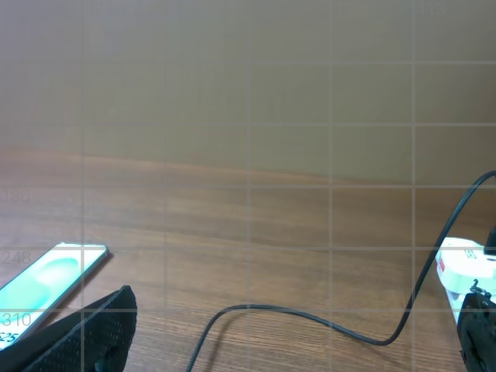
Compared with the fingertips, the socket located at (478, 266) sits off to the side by 17.4 cm to the right.
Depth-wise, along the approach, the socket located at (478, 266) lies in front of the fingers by 19.2 cm.
